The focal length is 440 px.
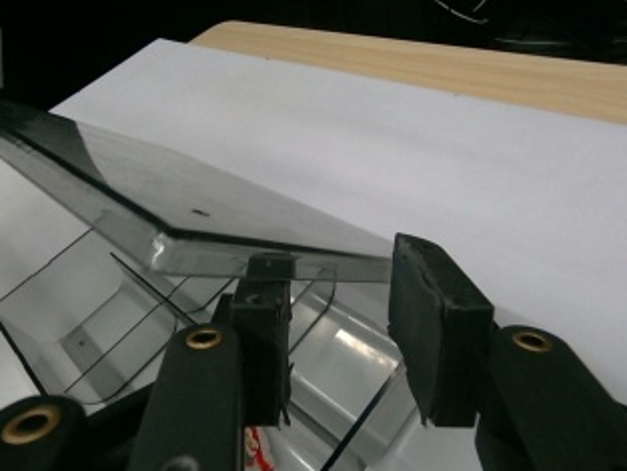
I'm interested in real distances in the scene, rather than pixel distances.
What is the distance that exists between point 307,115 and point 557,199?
7.38 inches

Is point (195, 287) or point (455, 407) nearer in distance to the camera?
point (455, 407)

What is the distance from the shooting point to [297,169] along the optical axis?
0.297 metres

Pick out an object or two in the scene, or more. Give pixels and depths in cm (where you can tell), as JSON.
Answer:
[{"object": "open box", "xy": [63, 305], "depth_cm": 23.3}, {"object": "tilted lid", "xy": [175, 197]}]

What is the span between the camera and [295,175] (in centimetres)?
29.3

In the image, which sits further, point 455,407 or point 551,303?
point 551,303

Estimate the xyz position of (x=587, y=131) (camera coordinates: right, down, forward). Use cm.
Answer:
(15.8, -6.0, 25.6)

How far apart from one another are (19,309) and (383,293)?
0.183m

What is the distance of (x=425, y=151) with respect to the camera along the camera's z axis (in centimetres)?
27.8

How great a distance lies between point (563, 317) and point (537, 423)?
15.6cm

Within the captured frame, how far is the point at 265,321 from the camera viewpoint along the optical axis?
0.232 ft

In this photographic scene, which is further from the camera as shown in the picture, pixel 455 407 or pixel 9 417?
pixel 455 407

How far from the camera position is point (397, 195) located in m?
0.257

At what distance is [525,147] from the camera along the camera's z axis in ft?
0.850

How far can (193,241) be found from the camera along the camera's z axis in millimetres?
70

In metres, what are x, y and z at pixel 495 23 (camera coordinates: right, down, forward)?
(0.584, -0.683, 1.414)

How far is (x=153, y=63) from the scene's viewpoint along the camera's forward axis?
1.640ft

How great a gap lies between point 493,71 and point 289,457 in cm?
32.8
